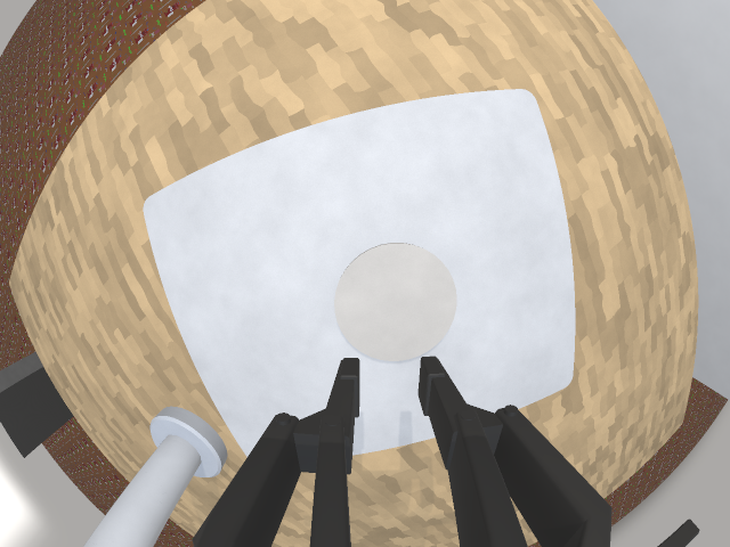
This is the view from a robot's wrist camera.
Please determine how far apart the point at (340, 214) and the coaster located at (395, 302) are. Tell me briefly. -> Close to 7.1 cm.
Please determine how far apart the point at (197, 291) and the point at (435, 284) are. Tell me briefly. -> Close to 18.2 cm.
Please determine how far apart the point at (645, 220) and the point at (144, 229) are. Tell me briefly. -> Close to 47.6 cm.
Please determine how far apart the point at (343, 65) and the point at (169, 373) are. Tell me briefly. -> Close to 30.5 cm.
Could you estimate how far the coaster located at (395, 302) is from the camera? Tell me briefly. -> I'd estimate 19.8 cm.
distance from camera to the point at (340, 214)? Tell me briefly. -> Around 19.0 cm.
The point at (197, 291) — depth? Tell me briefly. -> 20.1 cm or so.
